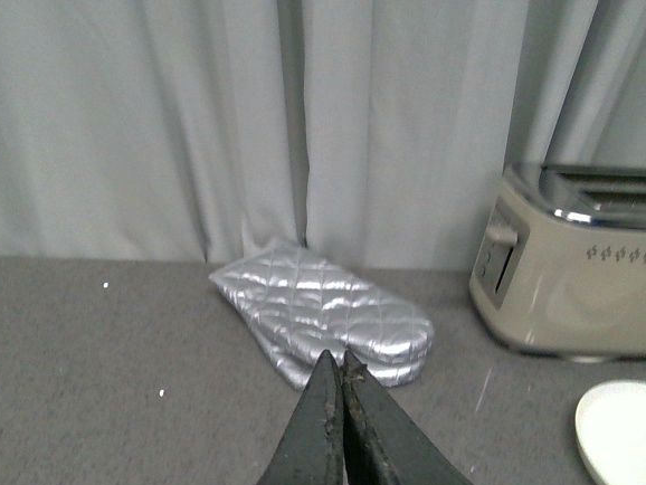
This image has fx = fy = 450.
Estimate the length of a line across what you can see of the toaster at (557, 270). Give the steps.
Real span ≈ 21.8 cm
Endpoints: (557, 165), (557, 354)
Span in pixels = 354 - 165 = 189 px
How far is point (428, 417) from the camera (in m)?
0.445
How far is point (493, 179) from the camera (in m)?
0.590
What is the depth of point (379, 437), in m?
0.070
